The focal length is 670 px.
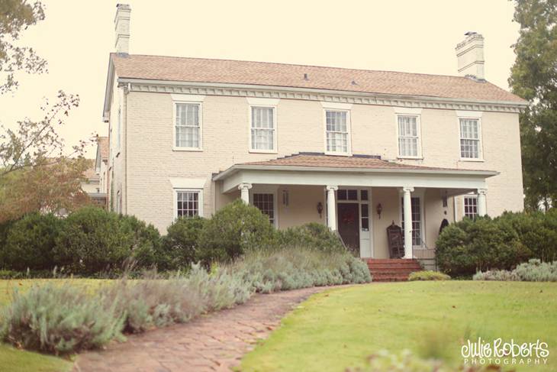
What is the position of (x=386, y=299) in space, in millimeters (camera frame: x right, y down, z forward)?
(1863, 1961, 11609)

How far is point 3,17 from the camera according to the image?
490 inches

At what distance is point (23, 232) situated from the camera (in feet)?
63.5

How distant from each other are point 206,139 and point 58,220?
20.6 ft

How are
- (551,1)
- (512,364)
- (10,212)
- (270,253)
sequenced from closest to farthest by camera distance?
1. (512,364)
2. (270,253)
3. (10,212)
4. (551,1)

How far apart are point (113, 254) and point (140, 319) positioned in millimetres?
10615

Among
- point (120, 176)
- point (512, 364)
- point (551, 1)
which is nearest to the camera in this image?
point (512, 364)

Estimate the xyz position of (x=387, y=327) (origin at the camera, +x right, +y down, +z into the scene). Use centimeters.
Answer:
(145, 187, 893)

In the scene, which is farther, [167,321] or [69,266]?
[69,266]

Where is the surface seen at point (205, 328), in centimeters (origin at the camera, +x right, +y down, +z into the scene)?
(-102, 198, 940)

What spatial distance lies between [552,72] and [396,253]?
45.4ft

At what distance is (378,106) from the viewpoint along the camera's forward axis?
26.2m

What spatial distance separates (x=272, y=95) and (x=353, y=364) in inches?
730

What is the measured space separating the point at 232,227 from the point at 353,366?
1182 cm

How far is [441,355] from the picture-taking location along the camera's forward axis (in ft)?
12.6

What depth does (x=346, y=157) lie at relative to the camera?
82.2 ft

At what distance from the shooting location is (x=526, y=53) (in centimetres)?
3225

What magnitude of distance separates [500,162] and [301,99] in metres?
8.83

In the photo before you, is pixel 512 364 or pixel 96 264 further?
pixel 96 264

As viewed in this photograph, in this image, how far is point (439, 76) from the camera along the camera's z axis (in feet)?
98.2

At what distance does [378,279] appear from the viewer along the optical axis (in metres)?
20.6

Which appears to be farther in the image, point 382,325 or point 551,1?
point 551,1

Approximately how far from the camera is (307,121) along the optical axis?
82.5 feet
